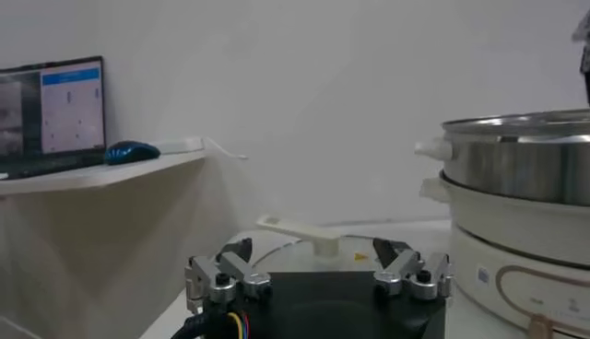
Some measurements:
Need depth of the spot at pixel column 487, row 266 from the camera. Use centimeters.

33.0 cm

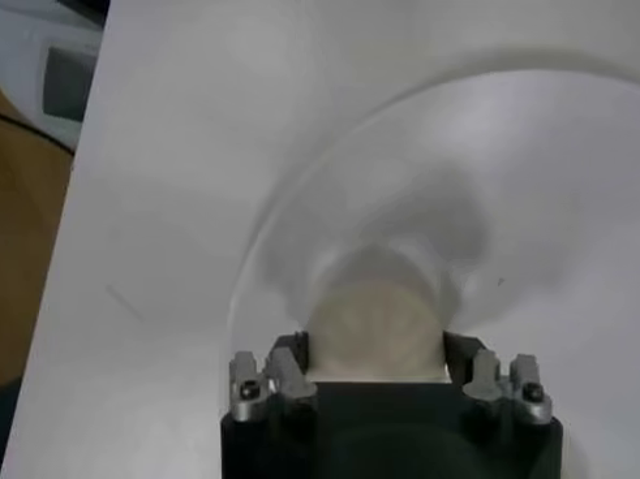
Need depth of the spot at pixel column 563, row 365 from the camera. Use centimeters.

22.3 cm

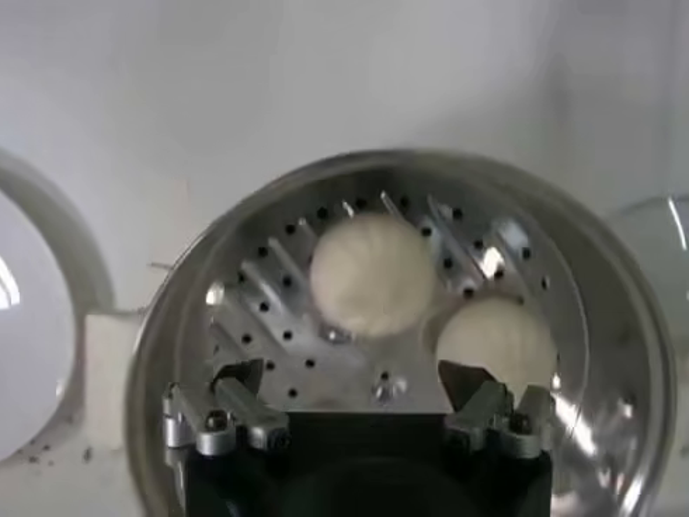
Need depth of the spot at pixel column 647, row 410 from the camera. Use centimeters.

25.9 cm

